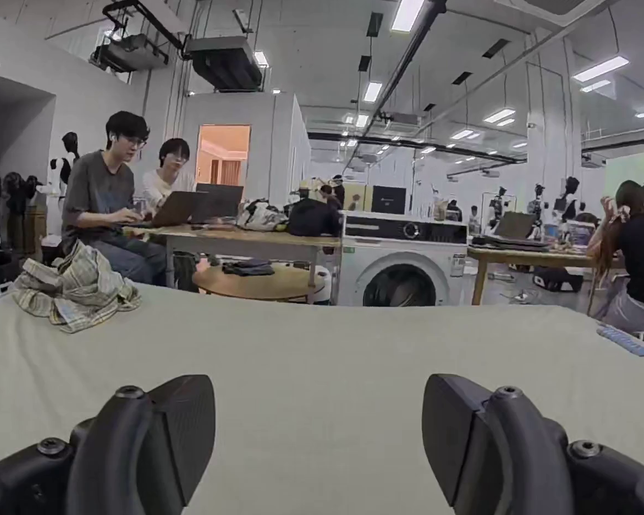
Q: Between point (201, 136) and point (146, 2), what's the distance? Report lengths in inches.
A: 124.9 in
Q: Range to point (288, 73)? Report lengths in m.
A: 7.072 m
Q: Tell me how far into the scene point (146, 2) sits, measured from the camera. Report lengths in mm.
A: 2555 mm
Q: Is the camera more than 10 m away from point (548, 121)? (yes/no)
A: No
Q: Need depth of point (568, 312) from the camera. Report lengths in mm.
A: 942 mm
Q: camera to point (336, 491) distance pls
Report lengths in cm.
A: 29.0 cm
